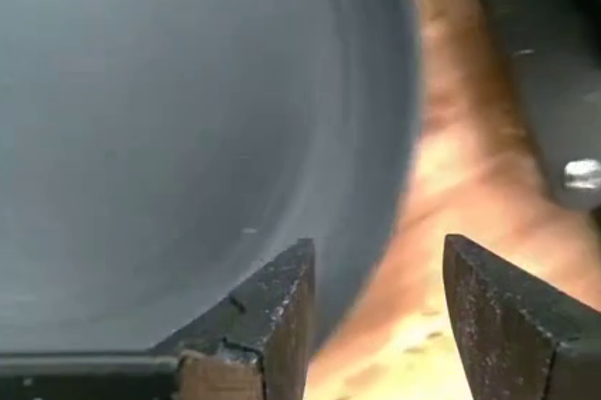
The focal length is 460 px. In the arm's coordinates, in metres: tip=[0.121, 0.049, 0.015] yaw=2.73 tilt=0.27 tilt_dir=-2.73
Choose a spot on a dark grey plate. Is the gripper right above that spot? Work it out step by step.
Dark grey plate: pixel (147, 72)
Going straight down, the gripper lands at: (356, 219)
Offset right in the image: about -0.060 m
Offset up in the image: about 0.044 m
Image right, in the arm's axes = (cos(yaw), sin(yaw)) = (cos(2.73), sin(2.73)) = (-0.916, 0.400)
Image up, in the arm's axes = (-sin(yaw), cos(yaw)) = (-0.400, -0.916)
Move = offset right * image right + offset up * image up = -0.060 * (-0.916, 0.400) + 0.044 * (-0.400, -0.916) = (0.037, -0.064) m
Target = tip + move = (0.121, 0.049) + (0.037, -0.064) = (0.158, -0.015) m
Distance to move = sqrt(0.037^2 + (-0.064)^2) = 0.074 m
Lined up (within 0.02 m)? 0.074 >= 0.02, so no
